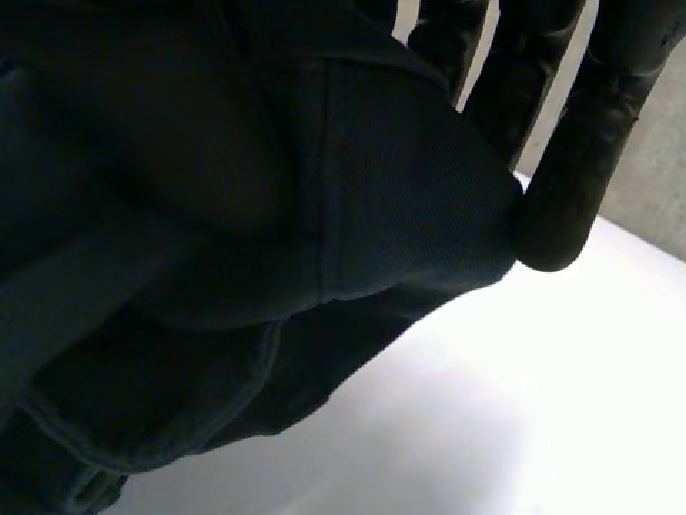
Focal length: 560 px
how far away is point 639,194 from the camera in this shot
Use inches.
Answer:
Around 23 inches.
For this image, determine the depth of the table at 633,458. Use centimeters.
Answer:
Roughly 26 centimeters.
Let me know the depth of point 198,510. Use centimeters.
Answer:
Around 20 centimeters.
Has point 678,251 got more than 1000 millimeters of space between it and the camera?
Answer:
nope
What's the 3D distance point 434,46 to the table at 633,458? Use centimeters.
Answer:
About 22 centimeters.
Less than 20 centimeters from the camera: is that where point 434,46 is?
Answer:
yep
